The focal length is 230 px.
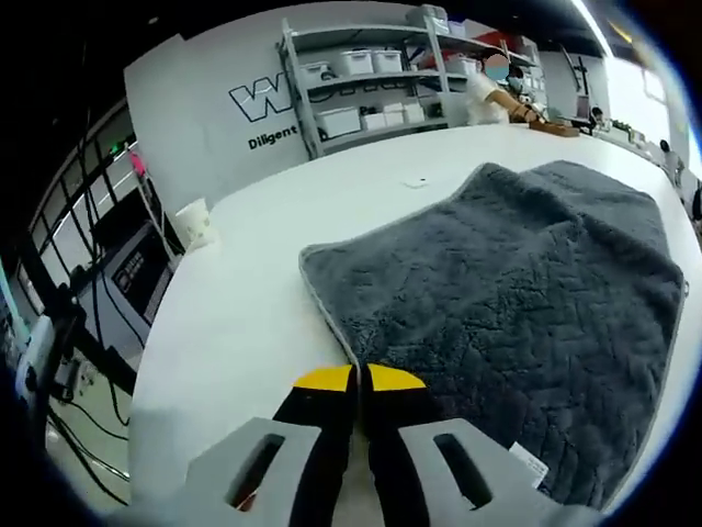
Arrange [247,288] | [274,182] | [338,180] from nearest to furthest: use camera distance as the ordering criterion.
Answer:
[247,288] → [338,180] → [274,182]

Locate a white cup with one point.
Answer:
(195,223)

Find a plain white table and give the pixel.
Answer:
(241, 306)

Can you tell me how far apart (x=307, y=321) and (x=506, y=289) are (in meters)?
0.15

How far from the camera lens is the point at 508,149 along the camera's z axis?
497 millimetres

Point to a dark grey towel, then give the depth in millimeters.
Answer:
(516, 296), 122 millimeters

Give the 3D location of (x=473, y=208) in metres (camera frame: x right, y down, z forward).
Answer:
(0.125, -0.058, 0.218)

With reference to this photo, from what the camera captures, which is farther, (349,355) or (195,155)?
(195,155)

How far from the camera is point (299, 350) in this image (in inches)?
6.35

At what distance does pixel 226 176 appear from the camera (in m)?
2.05

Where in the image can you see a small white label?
(531, 466)

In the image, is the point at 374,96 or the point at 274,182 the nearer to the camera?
the point at 274,182

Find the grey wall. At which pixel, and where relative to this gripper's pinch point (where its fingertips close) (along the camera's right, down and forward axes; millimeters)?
(208, 132), offset (-1488, -1384, 1619)

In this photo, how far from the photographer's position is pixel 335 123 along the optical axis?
1940 millimetres

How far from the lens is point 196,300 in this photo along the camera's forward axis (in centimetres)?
25.0

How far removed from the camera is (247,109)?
1.83m

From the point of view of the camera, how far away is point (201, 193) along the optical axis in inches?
77.55

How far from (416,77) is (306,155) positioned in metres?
1.74

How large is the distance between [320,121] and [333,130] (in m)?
0.16

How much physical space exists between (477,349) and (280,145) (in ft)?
8.54

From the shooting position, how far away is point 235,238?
38.0 cm

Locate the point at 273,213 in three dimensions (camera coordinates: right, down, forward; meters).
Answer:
(-0.159, -0.097, 0.428)
